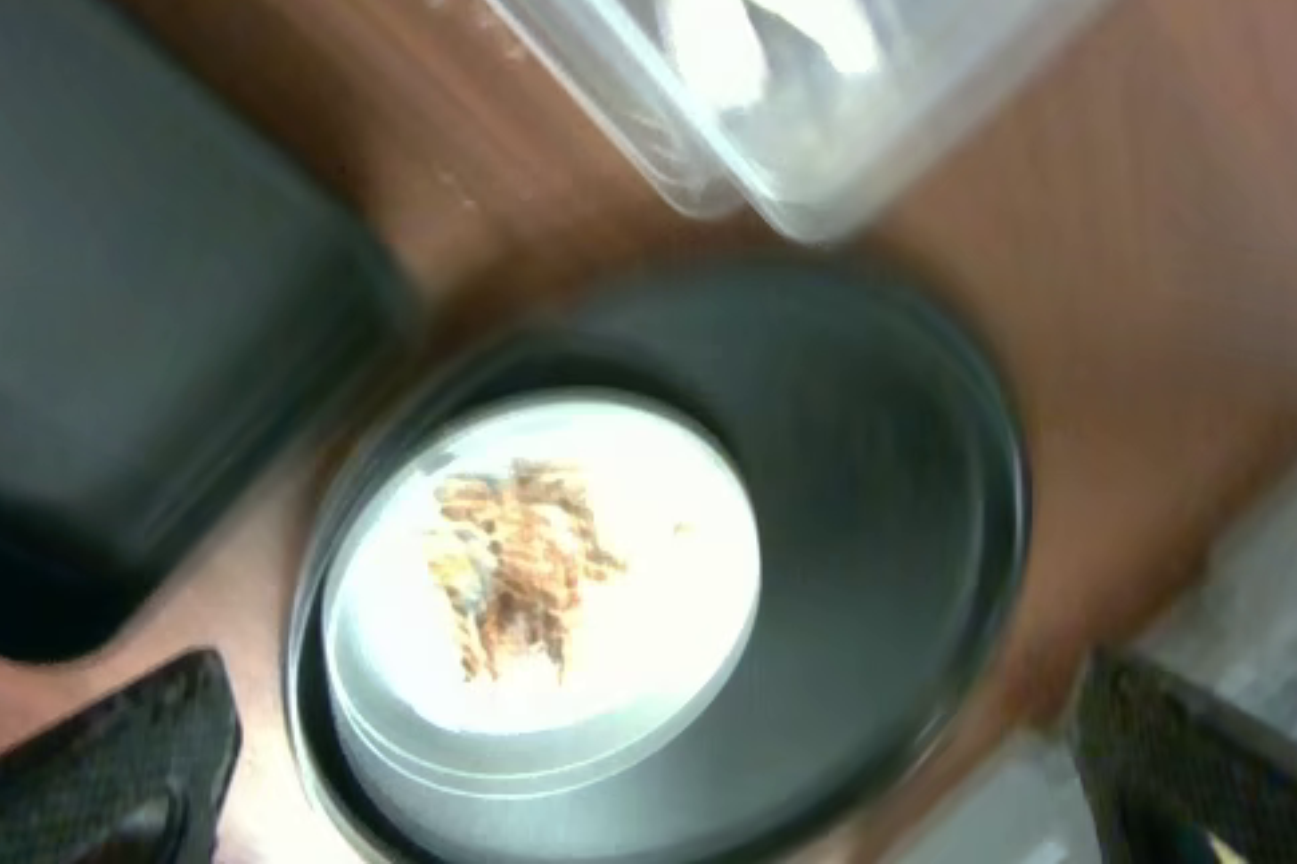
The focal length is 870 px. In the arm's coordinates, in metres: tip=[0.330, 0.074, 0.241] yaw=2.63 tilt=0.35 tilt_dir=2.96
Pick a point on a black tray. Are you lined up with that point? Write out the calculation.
Black tray: at (102, 300)
Going straight down, the gripper lands at: (435, 258)
Offset right in the picture ≈ -0.108 m
Offset up in the picture ≈ -0.007 m
Picture right, in the arm's axes = (cos(yaw), sin(yaw)) = (cos(2.63), sin(2.63)) = (-0.872, 0.490)
Picture up, in the arm's axes = (-sin(yaw), cos(yaw)) = (-0.490, -0.872)
Move = offset right × picture right + offset up × picture up = -0.108 × (-0.872, 0.490) + (-0.007) × (-0.490, -0.872) = (0.098, -0.047) m
Target = tip + move = (0.330, 0.074) + (0.098, -0.047) = (0.428, 0.027) m
Length of the move = √(0.098² + (-0.047)²) = 0.109 m
Lined up (within 0.02 m)? 0.109 ≥ 0.02, so no
